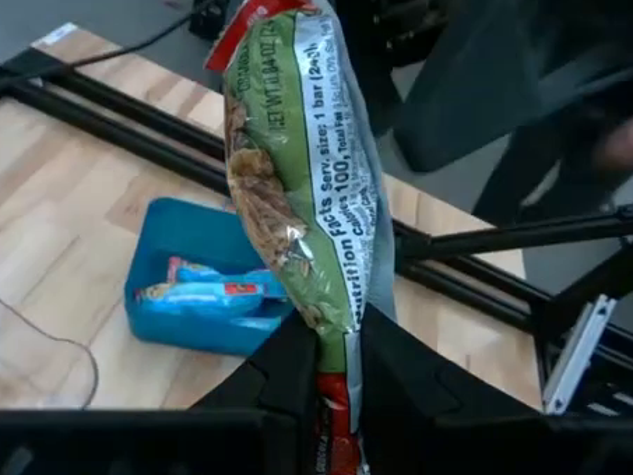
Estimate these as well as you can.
Distance of the green granola bar at (299, 175) from camera < 7 cm? Return a boolean. False
I'm trying to figure out if the spot at pixel (468, 268) or the spot at pixel (162, 337) is closer to the camera. Which? The spot at pixel (162, 337)
Between the spot at pixel (208, 344) and the green granola bar at (299, 175), what's the distance? 34.1 cm
What's the extra depth of the spot at pixel (35, 94) beyond the spot at pixel (37, 333)? 15.0 cm
Find the distance between the spot at pixel (584, 428) and the camera. 3.6 cm
